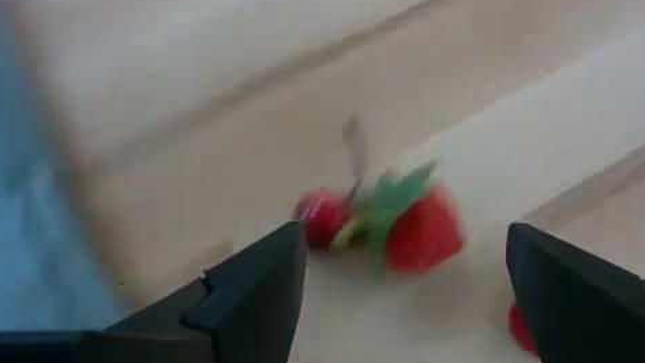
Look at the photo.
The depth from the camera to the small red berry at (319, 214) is 149 mm.
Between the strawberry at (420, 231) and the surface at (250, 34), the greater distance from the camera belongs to the surface at (250, 34).
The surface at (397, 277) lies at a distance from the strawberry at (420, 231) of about 30 mm.
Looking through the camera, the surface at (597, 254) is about 163 mm away.
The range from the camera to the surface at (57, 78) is 169 mm.
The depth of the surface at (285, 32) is 170 mm.
